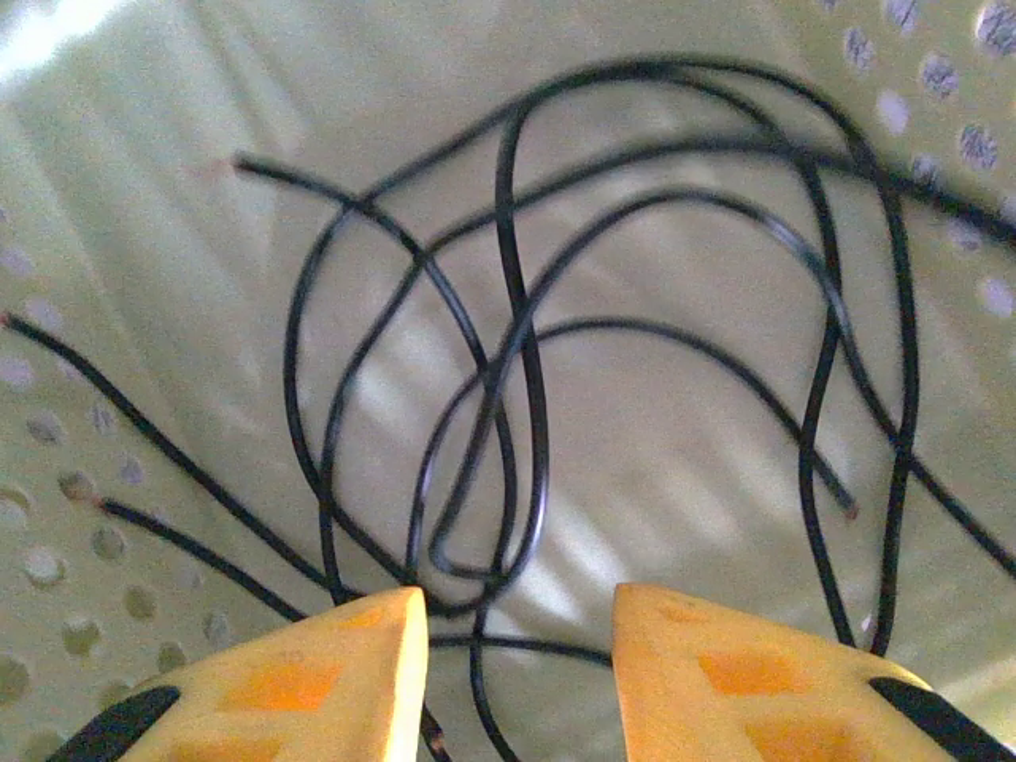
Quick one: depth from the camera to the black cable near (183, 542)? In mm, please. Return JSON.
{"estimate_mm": 152}
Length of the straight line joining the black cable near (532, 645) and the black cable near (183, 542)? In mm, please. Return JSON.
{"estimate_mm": 92}
